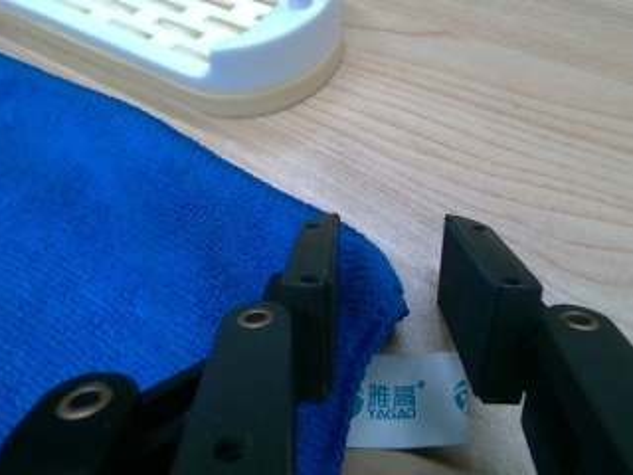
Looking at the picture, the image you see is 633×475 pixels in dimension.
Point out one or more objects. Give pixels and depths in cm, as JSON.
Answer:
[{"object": "label", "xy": [410, 402], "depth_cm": 9.5}]

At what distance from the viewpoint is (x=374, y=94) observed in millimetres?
145

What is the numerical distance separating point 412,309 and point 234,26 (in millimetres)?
113

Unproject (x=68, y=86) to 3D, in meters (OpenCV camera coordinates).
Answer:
(-0.084, -0.052, 0.154)

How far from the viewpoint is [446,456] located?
90 mm

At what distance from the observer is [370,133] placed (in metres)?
0.14

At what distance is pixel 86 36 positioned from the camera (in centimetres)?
15.6

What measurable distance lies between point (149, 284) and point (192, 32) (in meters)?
0.09

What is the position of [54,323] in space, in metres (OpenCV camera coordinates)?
(-0.066, 0.022, 0.115)

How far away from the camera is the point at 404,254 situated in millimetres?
115

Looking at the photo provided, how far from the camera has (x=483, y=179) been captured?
0.12m

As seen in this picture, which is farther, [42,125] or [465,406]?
[42,125]

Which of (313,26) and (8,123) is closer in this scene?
(313,26)

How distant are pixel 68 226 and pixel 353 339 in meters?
0.09

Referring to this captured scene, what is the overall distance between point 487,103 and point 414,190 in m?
0.04

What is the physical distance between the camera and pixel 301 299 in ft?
0.23

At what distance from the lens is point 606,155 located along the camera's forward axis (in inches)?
4.76

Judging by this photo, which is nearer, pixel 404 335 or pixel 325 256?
pixel 325 256
